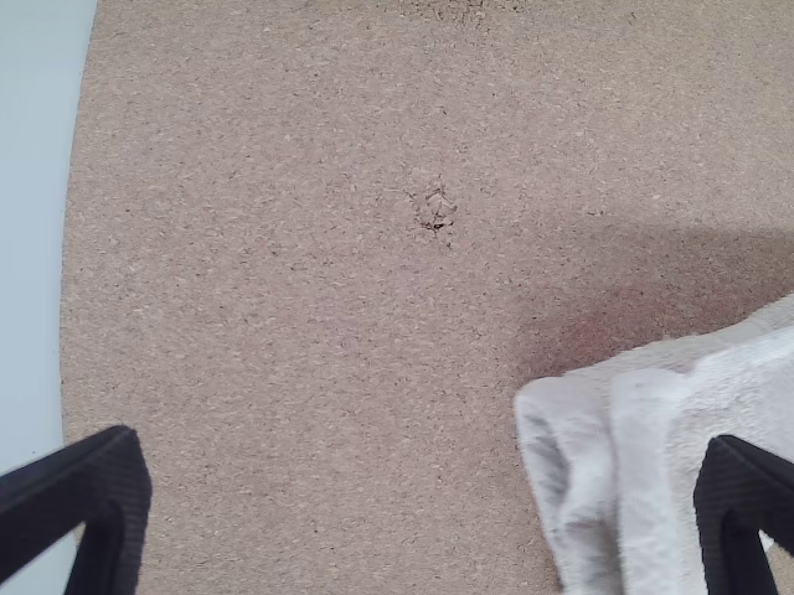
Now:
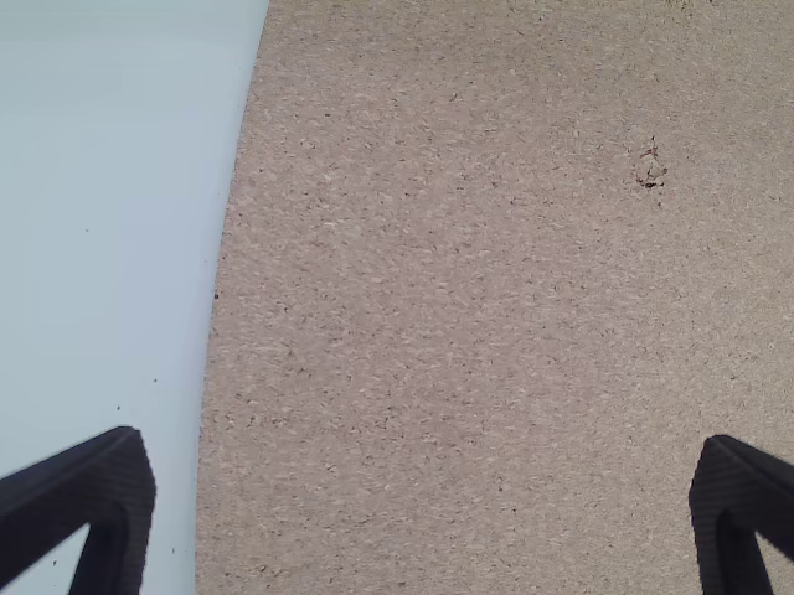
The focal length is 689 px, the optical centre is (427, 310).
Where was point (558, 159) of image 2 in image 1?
[336, 218]
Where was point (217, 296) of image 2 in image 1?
[63, 382]
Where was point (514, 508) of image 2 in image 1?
[332, 547]
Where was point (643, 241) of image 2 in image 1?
[432, 285]
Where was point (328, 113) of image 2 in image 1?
[128, 209]
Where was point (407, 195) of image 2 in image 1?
[198, 275]
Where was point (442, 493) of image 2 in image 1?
[264, 536]
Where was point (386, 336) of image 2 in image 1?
[194, 404]
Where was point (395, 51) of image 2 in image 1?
[179, 138]
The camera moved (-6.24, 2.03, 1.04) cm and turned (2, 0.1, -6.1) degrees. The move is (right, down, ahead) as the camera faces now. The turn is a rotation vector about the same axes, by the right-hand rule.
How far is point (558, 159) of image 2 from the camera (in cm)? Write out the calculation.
In image 1: (336, 218)
Lens distortion: small
Without the rotation = (336, 218) rotated by (-2, -0.1, 6.1) degrees = (344, 233)
Disparity in x = 344 - 558 = -214 px
Pixels from centre = 344 - 427 = -83 px
Depth = (focal length * move right - pixels from centre * move ahead) / disparity = (689 * (-6.24) - (-83) * 1.04) / (-214) = (-4299.36 - (-86.32)) / (-214) = -4213.04 / (-214) = 19.7 cm
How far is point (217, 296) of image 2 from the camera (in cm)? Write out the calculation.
In image 1: (63, 382)
Lens distortion: too large to triangulate
Depth by eye: about 17.7 cm
